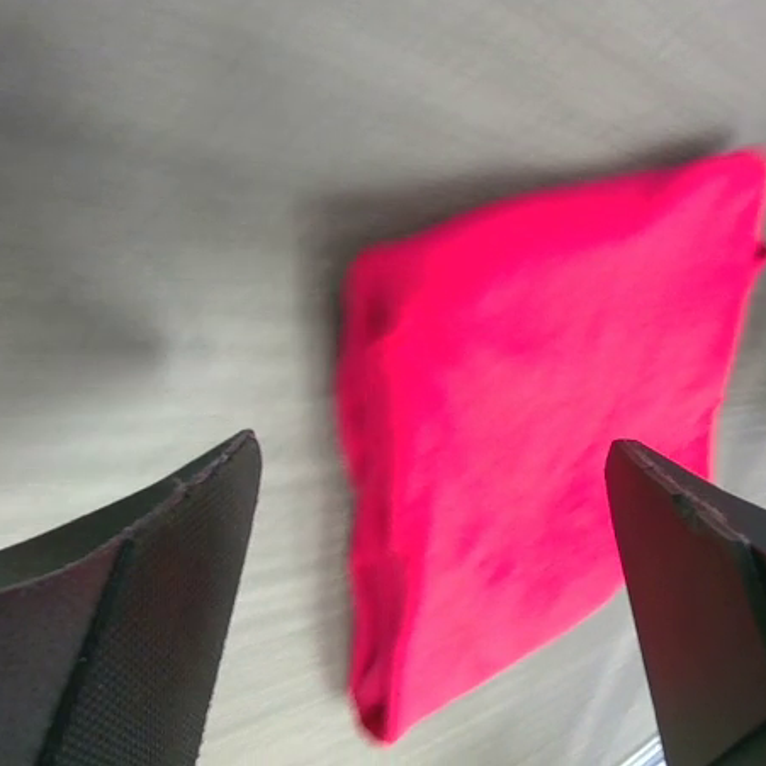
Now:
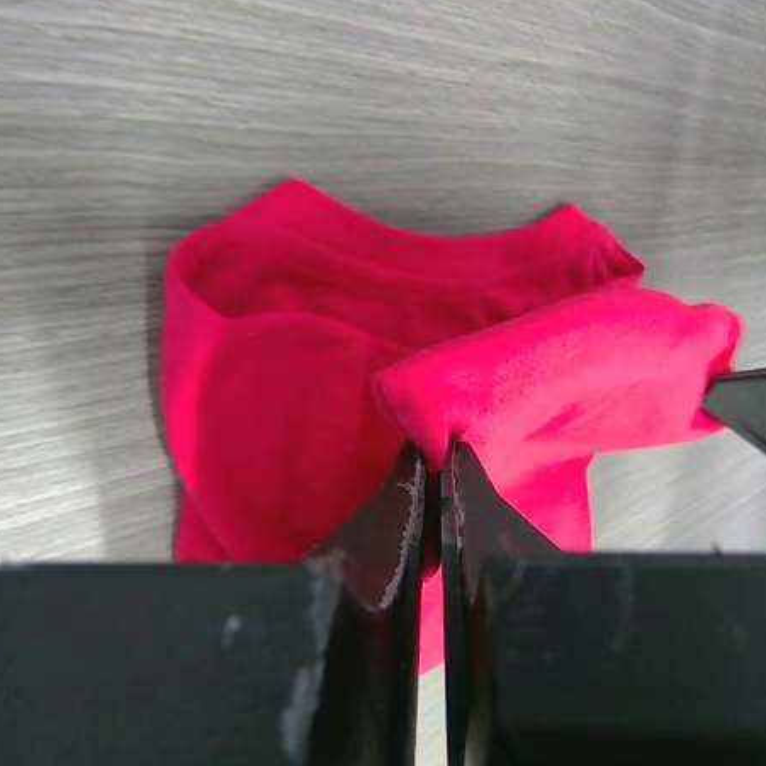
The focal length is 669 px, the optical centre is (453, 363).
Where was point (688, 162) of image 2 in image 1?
[739, 348]
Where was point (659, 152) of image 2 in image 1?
hidden
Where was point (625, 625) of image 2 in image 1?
on the gripper
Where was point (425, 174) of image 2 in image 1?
hidden
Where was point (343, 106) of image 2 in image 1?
hidden
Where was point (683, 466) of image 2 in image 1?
hidden
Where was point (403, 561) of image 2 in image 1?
on the gripper
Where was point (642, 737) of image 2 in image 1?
on the gripper
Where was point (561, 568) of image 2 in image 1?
on the gripper
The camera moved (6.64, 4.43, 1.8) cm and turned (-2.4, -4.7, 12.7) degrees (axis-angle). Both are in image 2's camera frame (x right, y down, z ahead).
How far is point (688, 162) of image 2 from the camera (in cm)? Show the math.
Same point in image 1: (739, 348)
Lens distortion: small
With the camera's turn undone = (739, 348) rotated by (2.4, 4.7, -12.7) degrees = (793, 247)
Shift in x = 793 - 688 = 105 px
Pixels from centre = 793 - 453 = 340 px
Depth = (focal length * move right - pixels from centre * move ahead) / shift = (669 * 6.64 - 340 * 1.8) / 105 = (4442.16 - 612) / 105 = 3830.16 / 105 = 36.5 cm
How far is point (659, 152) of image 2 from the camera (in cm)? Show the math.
Same point in image 1: hidden, so can't triangulate
Estimated depth: about 34.2 cm
